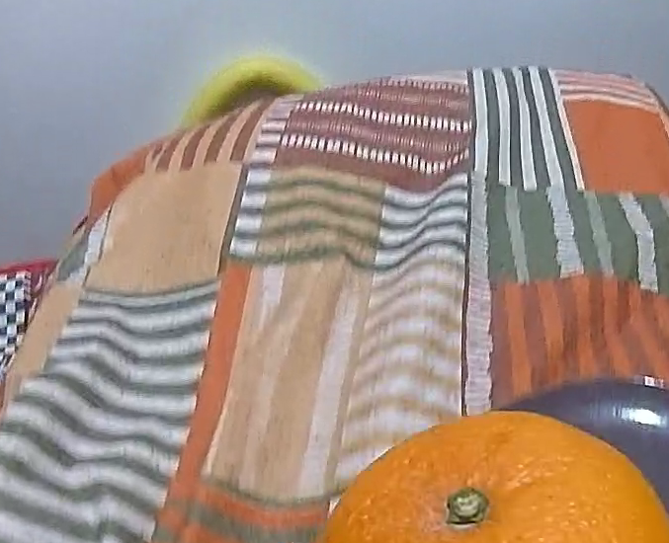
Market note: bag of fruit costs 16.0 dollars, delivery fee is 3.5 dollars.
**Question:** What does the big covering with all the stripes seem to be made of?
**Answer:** It seems to be made of woven fabric, possibly cotton.

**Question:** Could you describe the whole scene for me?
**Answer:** A patchwork cloth with striped and plain panels in orange, tan, green and white fills most of the view. An orange fruit with a green stem end sits close to the camera, in front of a dark, shiny round object. Behind the cloth there is a blurry yellow curved shape against a plain grey background.

**Question:** Is the distance from the camera to point 240,350 smaller than the distance from the camera to point 425,113?
**Answer:** yes

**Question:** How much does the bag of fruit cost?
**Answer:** 16.0 dollars

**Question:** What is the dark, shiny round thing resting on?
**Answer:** The patchwork cloth

**Question:** Tell me the distance between the striped patchwork blanket at 302,314 and point 664,130. Reply in plain English.
**Answer:** The direct distance between the striped patchwork blanket at 302,314 and point 664,130 works out to 45.2 cm.

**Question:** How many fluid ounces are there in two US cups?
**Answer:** 16 fluid ounces

**Question:** What's the range from the camera to the striped patchwork blanket at 302,314? Reply in plain English.
**Answer:** The z-distance from the camera to the striped patchwork blanket at 302,314 is 40.2 cm.

